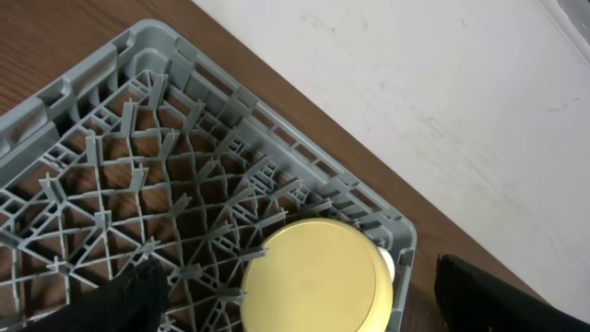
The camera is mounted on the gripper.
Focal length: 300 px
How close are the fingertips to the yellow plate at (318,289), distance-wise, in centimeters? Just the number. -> 26.0
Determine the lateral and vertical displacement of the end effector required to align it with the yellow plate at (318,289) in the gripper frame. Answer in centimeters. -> right by 2.4; down by 19.7
